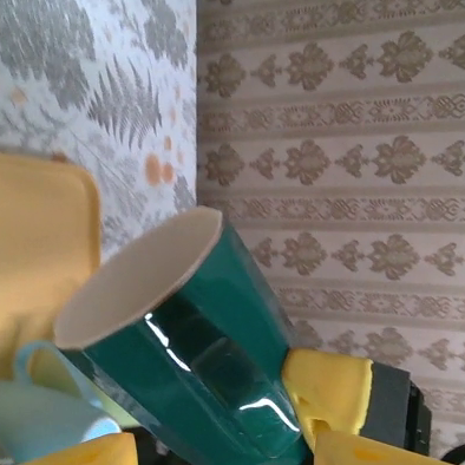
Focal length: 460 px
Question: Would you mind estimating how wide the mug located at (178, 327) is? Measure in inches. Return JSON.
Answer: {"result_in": 2.9}

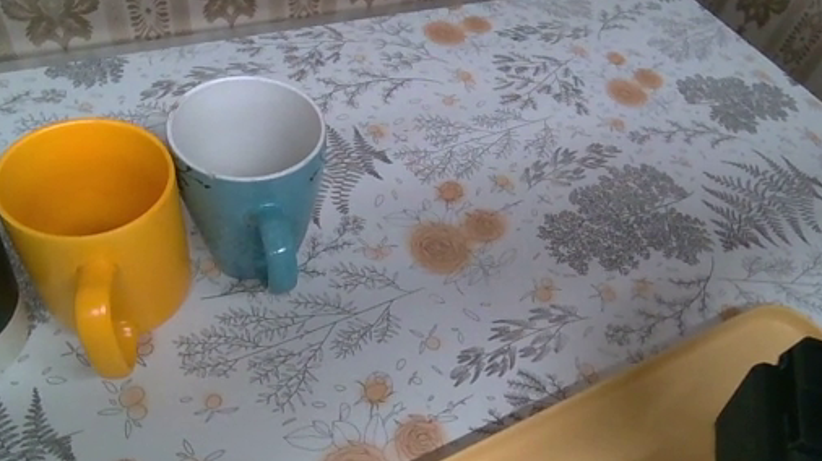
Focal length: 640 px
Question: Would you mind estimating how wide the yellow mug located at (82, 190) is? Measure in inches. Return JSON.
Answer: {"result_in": 3.0}

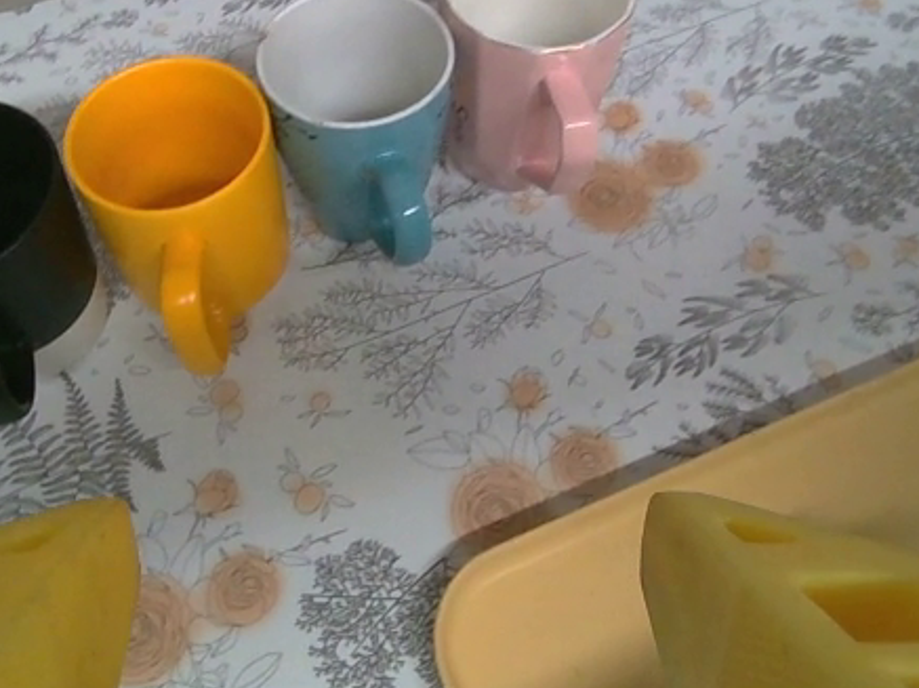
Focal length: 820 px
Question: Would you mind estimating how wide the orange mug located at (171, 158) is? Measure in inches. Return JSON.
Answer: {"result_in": 2.9}

